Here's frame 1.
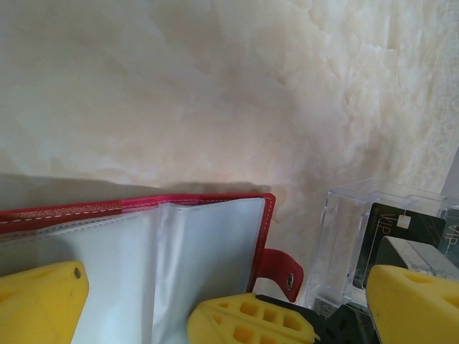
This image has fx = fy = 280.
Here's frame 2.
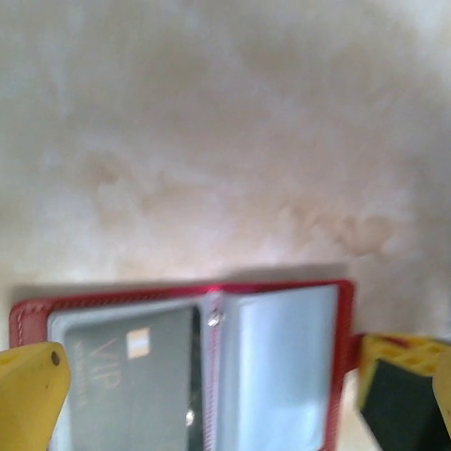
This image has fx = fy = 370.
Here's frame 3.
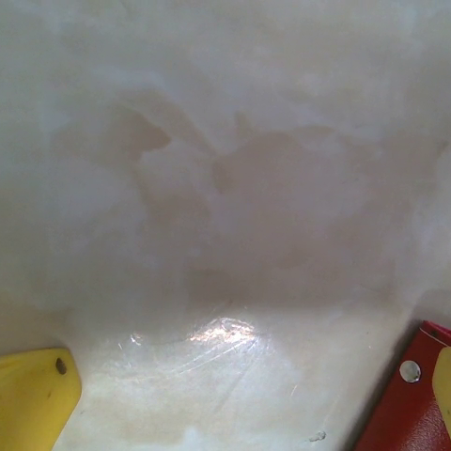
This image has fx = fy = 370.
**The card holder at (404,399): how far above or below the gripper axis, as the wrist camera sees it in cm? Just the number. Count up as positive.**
-3.1

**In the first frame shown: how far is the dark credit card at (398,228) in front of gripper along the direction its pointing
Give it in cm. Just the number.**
12.6

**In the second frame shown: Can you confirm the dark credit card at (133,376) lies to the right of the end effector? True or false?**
False

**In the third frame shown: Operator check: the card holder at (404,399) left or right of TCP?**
right

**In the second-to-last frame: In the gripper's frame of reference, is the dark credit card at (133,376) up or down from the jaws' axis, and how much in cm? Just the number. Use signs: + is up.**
-4.5

